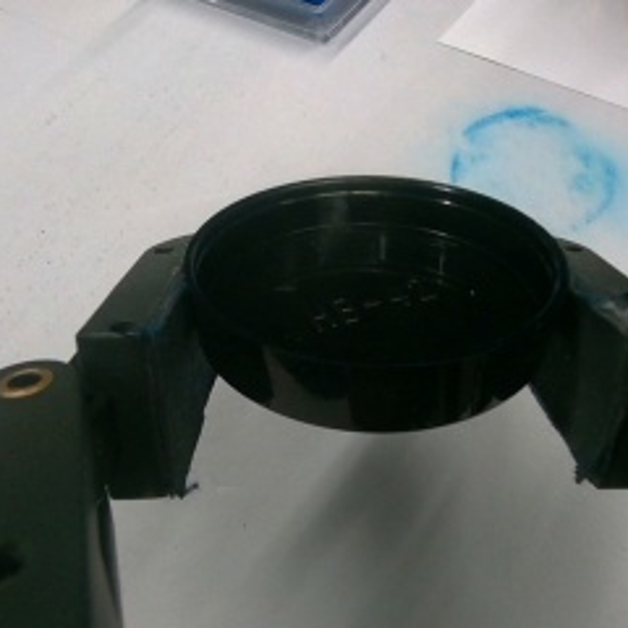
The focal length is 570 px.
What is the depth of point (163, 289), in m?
0.083
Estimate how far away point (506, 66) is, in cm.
18.4
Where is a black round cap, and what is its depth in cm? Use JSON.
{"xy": [375, 320], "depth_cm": 10.0}
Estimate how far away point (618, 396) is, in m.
0.075
